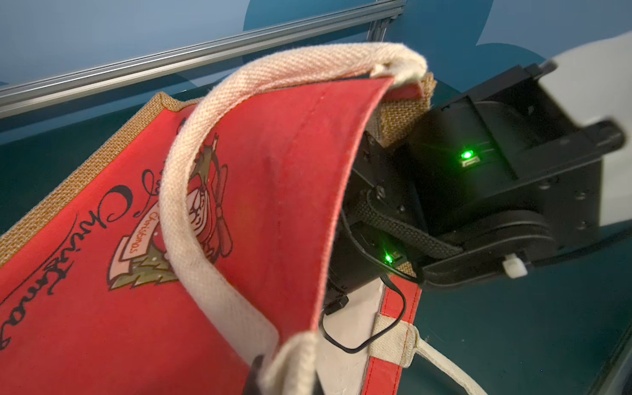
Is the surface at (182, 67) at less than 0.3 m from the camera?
Nope
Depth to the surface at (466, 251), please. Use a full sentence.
The range from the camera to the surface at (466, 251) is 0.143 m.
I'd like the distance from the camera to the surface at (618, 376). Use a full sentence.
The range from the camera to the surface at (618, 376) is 0.350 m.
